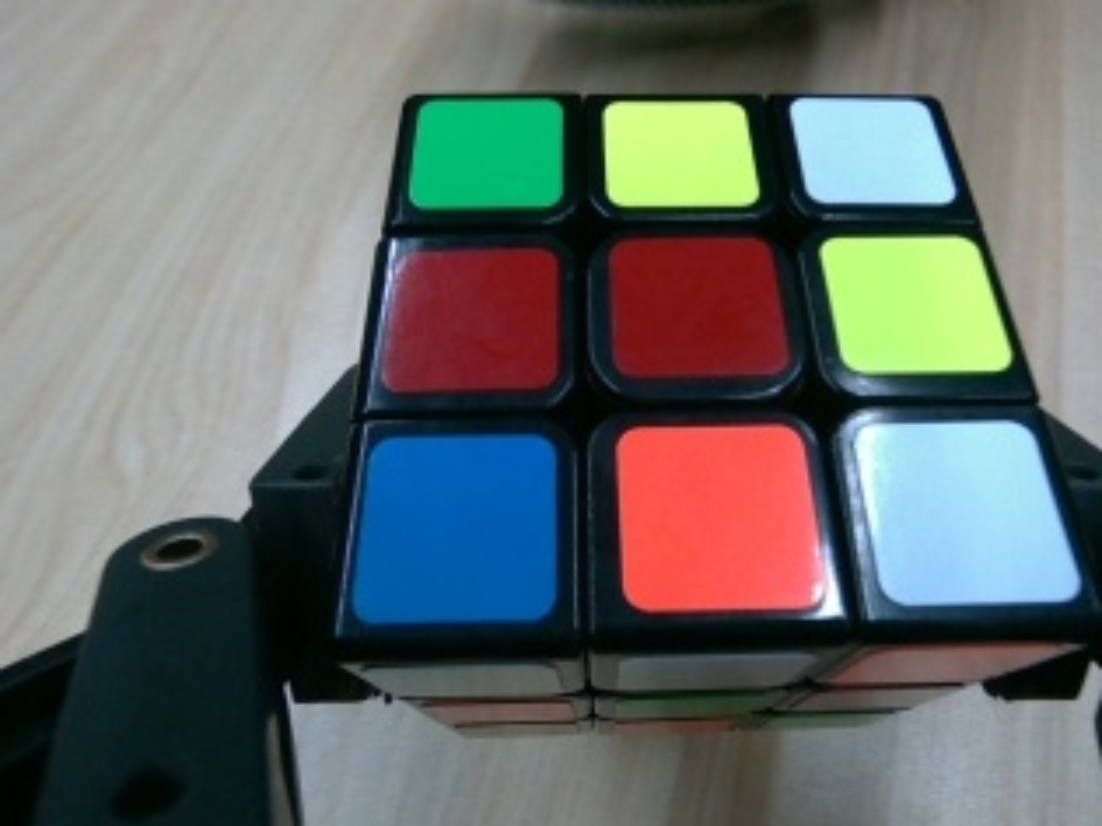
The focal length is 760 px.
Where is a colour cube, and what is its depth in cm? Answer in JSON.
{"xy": [708, 516], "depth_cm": 6.1}
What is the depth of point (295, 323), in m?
0.186
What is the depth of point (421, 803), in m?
0.133
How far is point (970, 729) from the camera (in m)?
0.132
